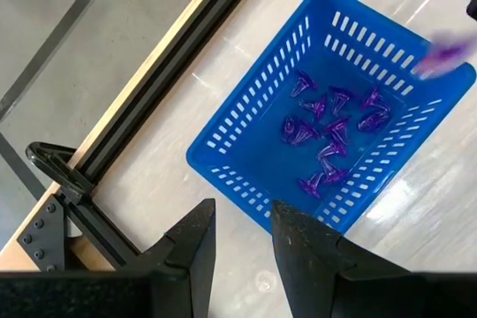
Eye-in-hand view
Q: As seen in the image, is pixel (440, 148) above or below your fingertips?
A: Pixel (440, 148) appears above the fingertips in the image.
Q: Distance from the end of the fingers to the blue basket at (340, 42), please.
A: Right now, the blue basket at (340, 42) is 17.5 cm from the gripper tips.
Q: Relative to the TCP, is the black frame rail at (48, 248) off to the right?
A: no
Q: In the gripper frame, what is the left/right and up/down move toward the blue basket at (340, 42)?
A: The sideways and vertical offset from the gripper's axis to the blue basket at (340, 42) is 8.3 cm to the right and 6.7 cm up.
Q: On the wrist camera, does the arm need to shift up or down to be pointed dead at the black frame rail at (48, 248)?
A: To aim directly at the black frame rail at (48, 248), the end effector must shift, in its own camera frame, down.
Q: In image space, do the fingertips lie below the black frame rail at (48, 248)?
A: No.
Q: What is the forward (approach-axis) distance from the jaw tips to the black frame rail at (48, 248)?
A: The gripper's remaining advance to be level with the black frame rail at (48, 248) is 12.8 cm.
